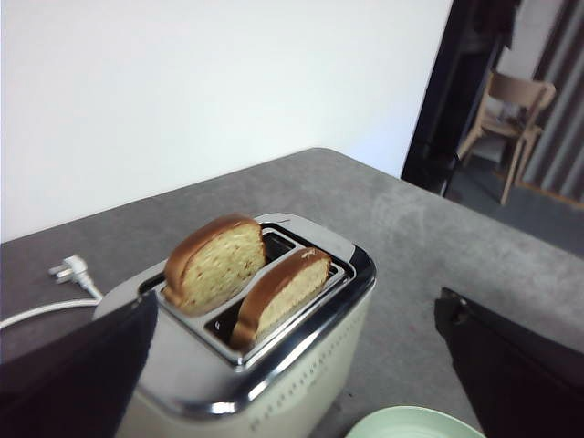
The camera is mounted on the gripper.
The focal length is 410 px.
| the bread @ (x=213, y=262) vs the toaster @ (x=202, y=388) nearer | toaster |
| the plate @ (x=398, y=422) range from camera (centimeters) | 45.7 |
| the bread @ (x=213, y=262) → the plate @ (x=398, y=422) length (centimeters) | 27.9 |
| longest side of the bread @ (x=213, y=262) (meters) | 0.107 |
